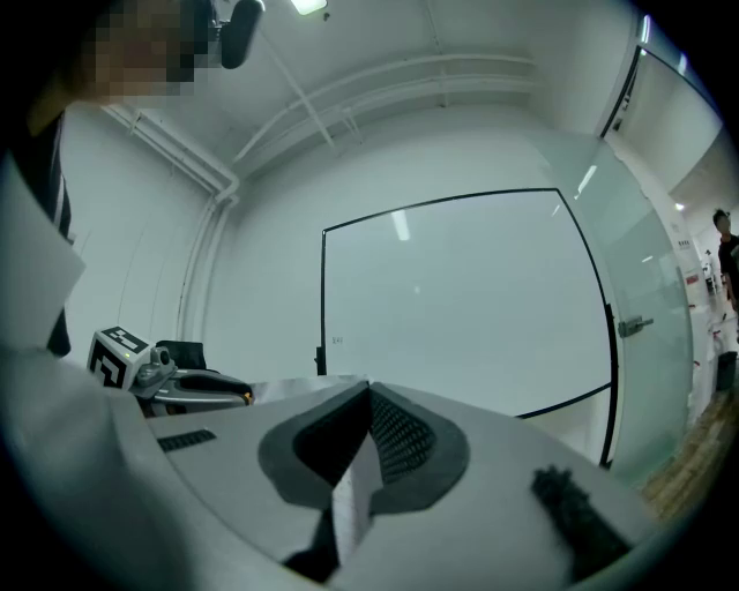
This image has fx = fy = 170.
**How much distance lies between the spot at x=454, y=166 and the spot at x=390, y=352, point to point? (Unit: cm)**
134.9 centimetres

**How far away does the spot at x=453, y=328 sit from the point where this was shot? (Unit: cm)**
55.9 centimetres

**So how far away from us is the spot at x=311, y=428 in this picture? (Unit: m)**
0.065 metres

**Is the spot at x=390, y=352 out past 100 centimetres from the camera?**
No

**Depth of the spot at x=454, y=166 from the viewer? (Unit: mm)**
1050 millimetres

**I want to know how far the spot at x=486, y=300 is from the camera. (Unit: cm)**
54.2 centimetres

